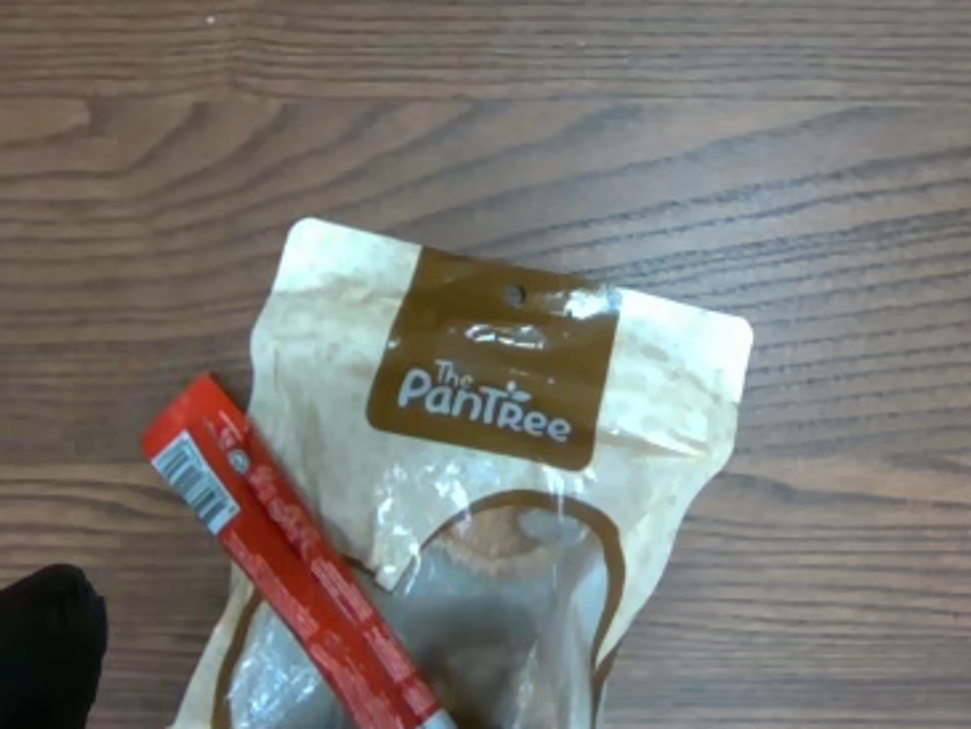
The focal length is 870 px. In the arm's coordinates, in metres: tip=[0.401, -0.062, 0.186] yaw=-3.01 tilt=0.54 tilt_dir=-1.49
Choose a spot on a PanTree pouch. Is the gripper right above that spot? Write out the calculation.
PanTree pouch: pixel (493, 411)
Going straight down, the gripper lands at: (526, 472)
Error right in the image ~ -0.010 m
Error up in the image ~ 0.017 m
Image right, in the arm's axes = (cos(yaw), sin(yaw)) = (cos(-3.01), sin(-3.01)) = (-0.991, -0.131)
Image up, in the arm's axes = (-sin(yaw), cos(yaw)) = (0.131, -0.991)
Move = error right * image right + error up * image up = -0.010 * (-0.991, -0.131) + 0.017 * (0.131, -0.991) = (0.012, -0.016) m
Goal = tip + move = (0.401, -0.062) + (0.012, -0.016) = (0.413, -0.078) m
Length of the move = sqrt(0.012**2 + (-0.016)**2) = 0.02000 m
Lined up (within 0.02 m)? 0.02000 >= 0.02, so no
